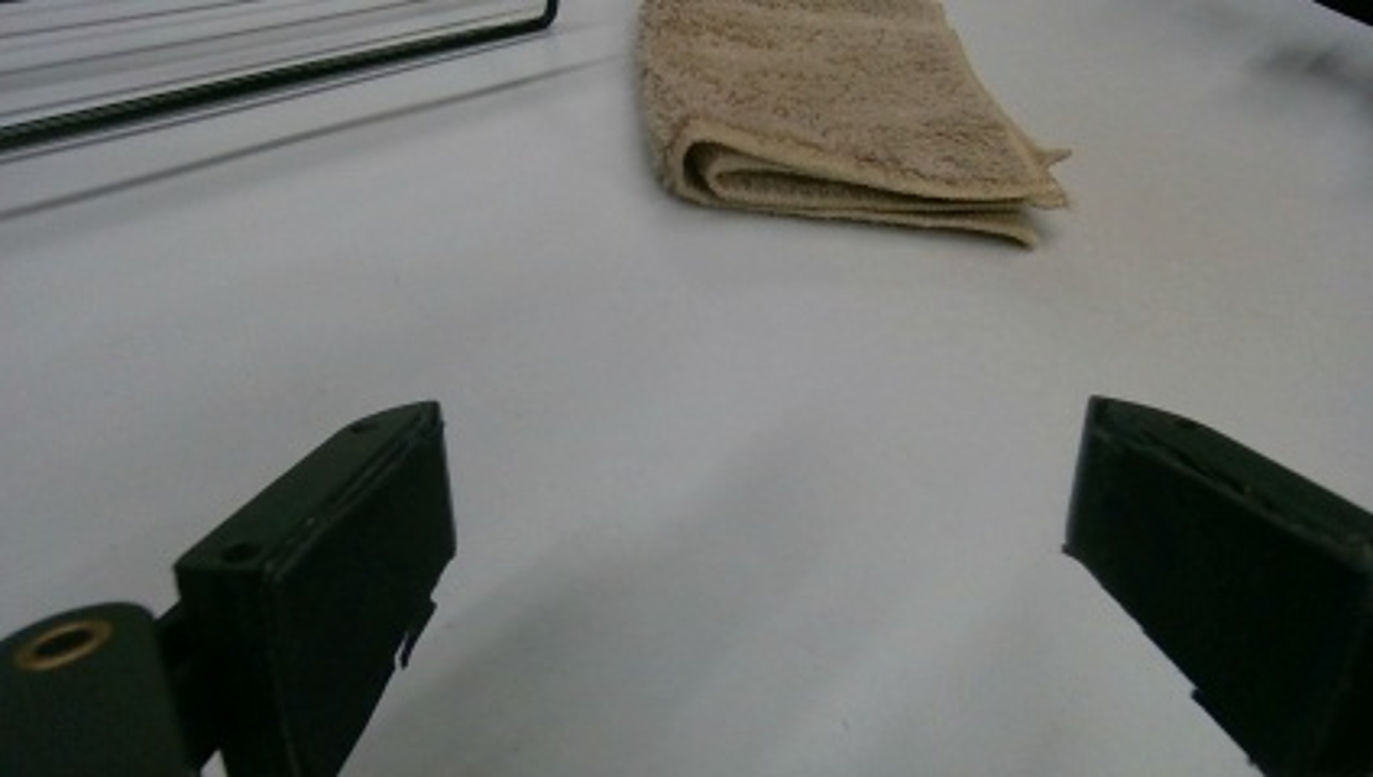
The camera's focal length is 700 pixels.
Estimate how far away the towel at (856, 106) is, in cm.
22.7
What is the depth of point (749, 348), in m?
0.172
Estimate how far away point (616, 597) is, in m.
0.128
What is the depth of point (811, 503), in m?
0.148
